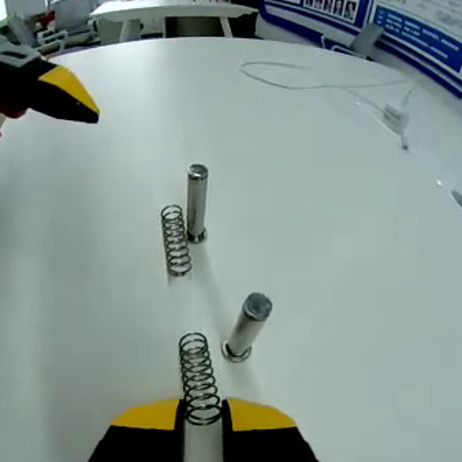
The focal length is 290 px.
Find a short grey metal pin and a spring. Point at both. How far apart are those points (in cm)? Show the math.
Short grey metal pin: pixel (197, 172), depth ≈ 15.4 cm
Spring: pixel (197, 376), depth ≈ 14.9 cm
Gap in the image plane ≈ 11.1 cm
Depth gap = 15.4 - 14.9 = 0.5 cm
Total distance = √(gap in the image plane² + depth gap²) = √(11.1² + 0.5²) = 11.1 cm
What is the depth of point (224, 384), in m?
0.15
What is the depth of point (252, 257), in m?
0.20
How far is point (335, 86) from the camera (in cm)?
43.3
